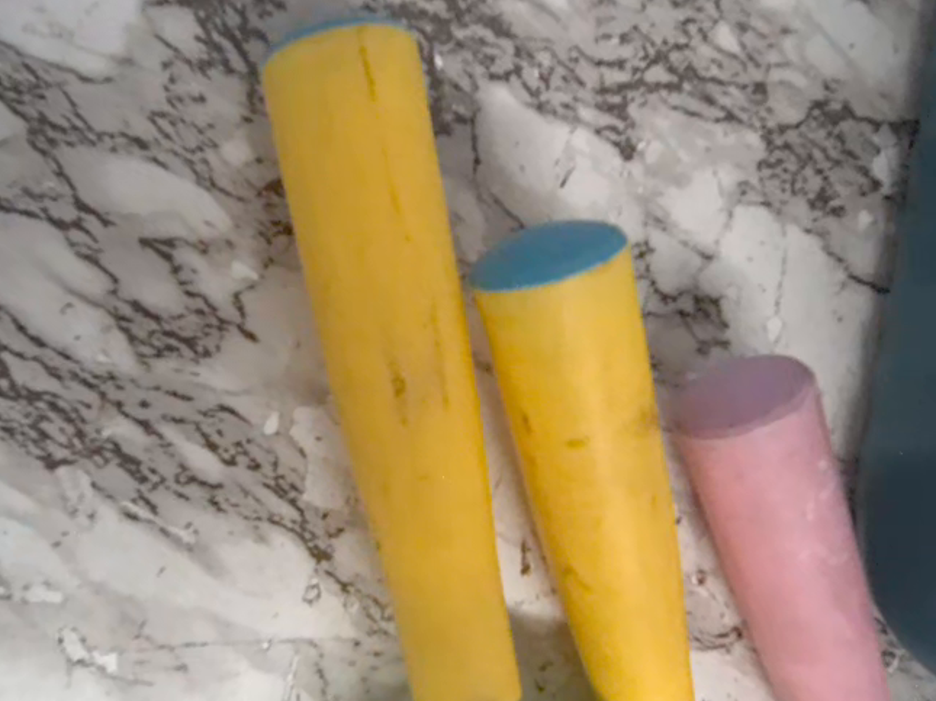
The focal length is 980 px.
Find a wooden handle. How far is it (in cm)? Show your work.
Position in the image: (347, 97)
Opposite edges: (333, 387), (473, 362)
Size in the image = sqrt((473 - 333)^2 + (387 - 362)^2) = 142 px
Physical size: about 2.2 cm
Depth = focal length * physical size / size in the image = 980 * 2.2 / 142 = 15.2 cm
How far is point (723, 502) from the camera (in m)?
0.175
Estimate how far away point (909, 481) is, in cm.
19.4
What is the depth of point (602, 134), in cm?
19.0
